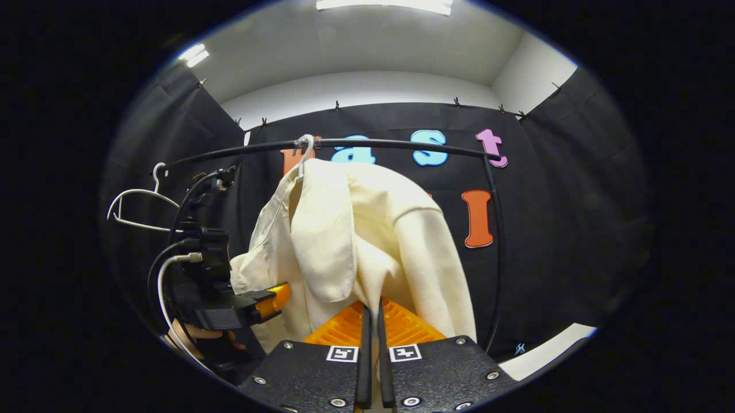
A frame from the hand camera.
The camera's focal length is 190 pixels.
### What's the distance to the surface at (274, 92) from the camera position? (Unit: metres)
The surface at (274, 92) sits about 1.39 m away.

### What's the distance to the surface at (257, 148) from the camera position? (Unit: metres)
The surface at (257, 148) sits about 0.30 m away.

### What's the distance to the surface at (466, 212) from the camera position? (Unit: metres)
The surface at (466, 212) sits about 0.81 m away.

